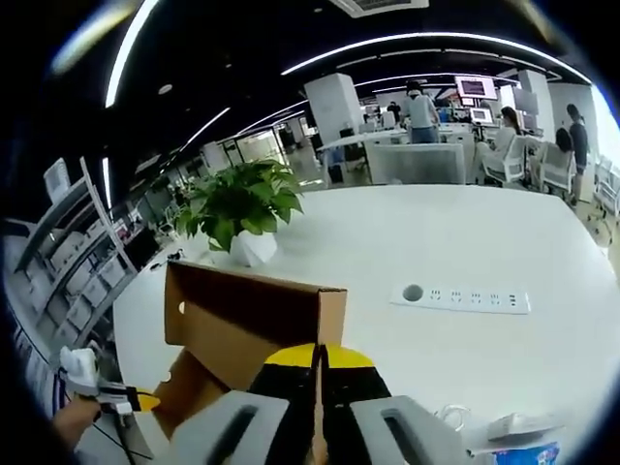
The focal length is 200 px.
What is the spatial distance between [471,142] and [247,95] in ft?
15.39

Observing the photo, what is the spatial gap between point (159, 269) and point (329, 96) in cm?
522.2

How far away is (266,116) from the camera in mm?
4927

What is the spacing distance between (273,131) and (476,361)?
20.979ft

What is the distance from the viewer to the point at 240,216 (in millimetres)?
489

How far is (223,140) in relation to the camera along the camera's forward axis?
505.3 centimetres

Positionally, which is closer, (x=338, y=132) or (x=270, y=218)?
(x=270, y=218)

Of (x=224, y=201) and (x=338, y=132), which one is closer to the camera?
(x=224, y=201)

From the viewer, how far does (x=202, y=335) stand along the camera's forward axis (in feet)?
0.76

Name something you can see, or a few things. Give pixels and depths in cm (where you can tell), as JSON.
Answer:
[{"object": "distant wall screens", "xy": [475, 87]}, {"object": "lid", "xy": [254, 320], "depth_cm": 19.0}]

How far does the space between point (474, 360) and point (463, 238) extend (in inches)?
12.64

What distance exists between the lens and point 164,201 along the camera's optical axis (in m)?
4.67

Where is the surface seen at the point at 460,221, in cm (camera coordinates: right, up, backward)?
(40.4, 8.2, -48.5)

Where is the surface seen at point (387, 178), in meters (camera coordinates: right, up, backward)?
(0.340, 0.355, -0.941)

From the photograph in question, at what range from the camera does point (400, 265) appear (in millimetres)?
430

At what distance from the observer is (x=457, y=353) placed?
231 millimetres

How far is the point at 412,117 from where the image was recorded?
72.54 inches

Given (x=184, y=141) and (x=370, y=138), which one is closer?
(x=370, y=138)
